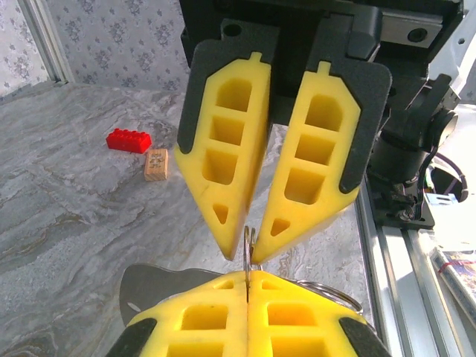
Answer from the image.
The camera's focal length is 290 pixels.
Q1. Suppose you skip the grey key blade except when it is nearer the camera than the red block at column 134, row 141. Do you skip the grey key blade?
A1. no

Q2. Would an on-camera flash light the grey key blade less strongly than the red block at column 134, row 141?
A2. no

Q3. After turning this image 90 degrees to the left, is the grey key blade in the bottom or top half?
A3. bottom

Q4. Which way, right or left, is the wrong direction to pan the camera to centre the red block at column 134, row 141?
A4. right

